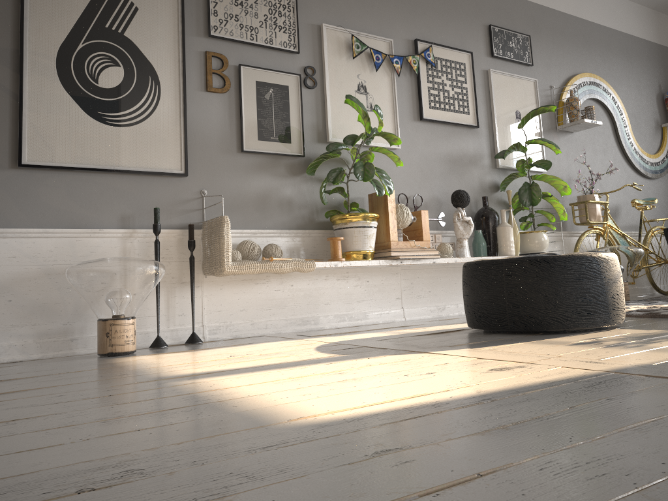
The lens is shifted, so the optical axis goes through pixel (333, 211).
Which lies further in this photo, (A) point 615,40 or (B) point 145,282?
(A) point 615,40

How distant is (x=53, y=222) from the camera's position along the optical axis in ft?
9.08

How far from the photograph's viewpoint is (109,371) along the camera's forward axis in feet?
6.69

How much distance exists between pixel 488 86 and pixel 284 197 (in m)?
2.12

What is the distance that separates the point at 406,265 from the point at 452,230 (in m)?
0.59

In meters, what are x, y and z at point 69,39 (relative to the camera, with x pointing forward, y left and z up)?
(2.90, 1.33, 0.86)

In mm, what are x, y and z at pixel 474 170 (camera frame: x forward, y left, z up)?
(4384, -1068, 307)

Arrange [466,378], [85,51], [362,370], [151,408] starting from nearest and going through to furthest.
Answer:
[151,408] < [466,378] < [362,370] < [85,51]

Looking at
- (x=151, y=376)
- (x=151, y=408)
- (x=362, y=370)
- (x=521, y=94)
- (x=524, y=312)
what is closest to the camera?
(x=151, y=408)

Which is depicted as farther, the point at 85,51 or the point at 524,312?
the point at 85,51

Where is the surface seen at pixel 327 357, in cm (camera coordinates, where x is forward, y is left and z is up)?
(211, 3, -53)

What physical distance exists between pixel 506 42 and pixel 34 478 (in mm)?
4678

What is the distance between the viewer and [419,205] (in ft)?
13.2

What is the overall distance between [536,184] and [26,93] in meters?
3.35

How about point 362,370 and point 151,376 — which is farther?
point 151,376

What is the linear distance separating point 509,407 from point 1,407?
124 centimetres

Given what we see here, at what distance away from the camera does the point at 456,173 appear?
428cm

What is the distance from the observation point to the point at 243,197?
3.32m

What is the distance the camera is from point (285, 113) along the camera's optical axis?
3.52 m

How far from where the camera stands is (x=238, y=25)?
3428 millimetres

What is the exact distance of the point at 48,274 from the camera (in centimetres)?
272

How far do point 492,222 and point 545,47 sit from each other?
6.30 ft

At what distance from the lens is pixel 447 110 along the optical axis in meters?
4.28
